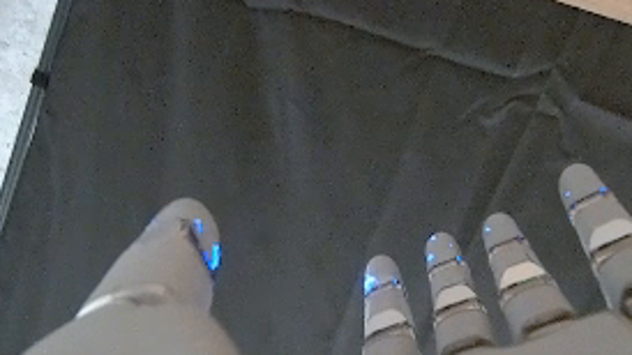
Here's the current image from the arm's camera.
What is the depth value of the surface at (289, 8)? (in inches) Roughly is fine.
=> Roughly 24 inches.
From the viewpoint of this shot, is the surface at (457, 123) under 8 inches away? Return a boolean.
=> False
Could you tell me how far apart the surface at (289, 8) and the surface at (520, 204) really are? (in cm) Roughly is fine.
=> 34 centimetres or so.
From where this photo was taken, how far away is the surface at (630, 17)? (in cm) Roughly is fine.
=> That's 39 centimetres.
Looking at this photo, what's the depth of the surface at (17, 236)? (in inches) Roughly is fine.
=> The camera is 35 inches from the surface at (17, 236).
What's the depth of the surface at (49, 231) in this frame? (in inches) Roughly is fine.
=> Approximately 33 inches.
